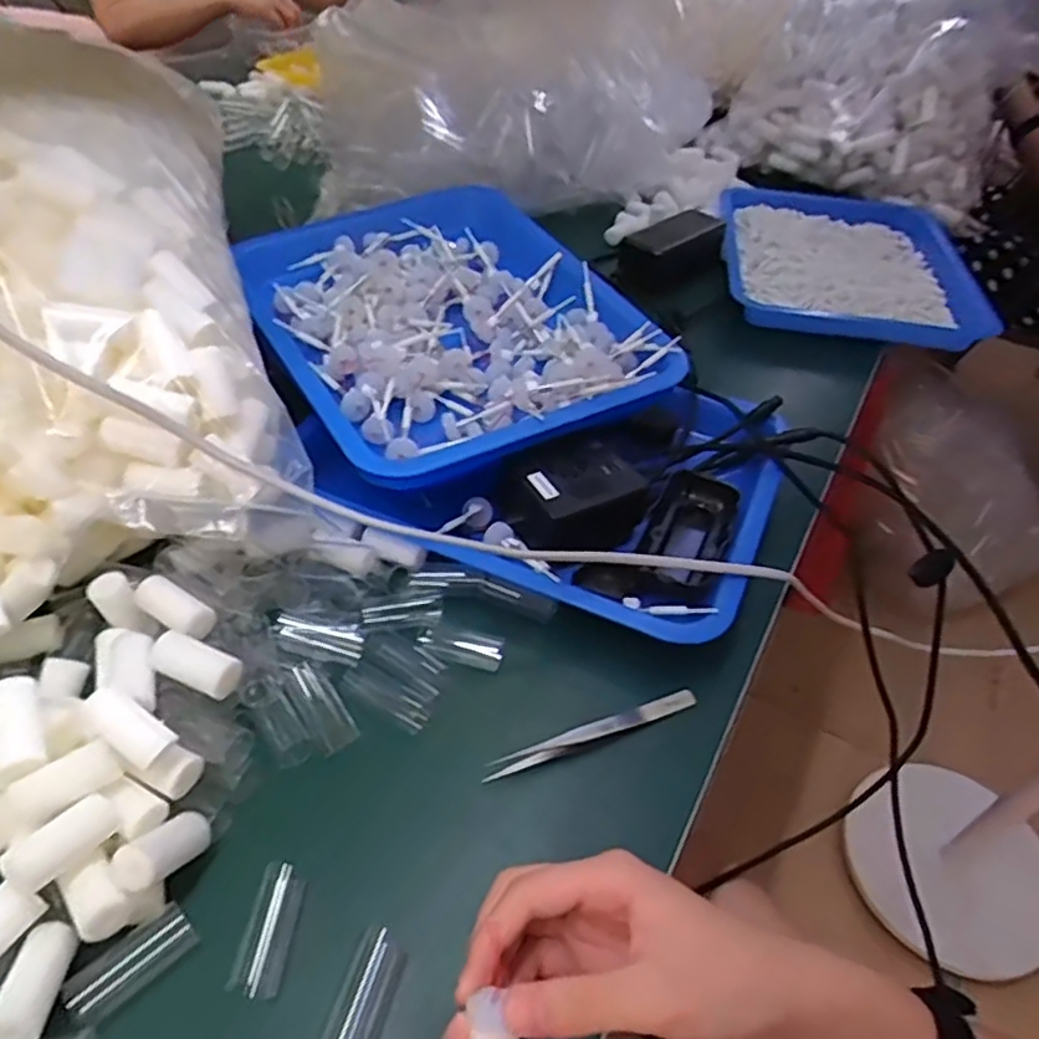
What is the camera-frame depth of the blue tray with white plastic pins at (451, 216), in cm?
58.1
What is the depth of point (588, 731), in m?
0.407
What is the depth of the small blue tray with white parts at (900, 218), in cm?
87.1
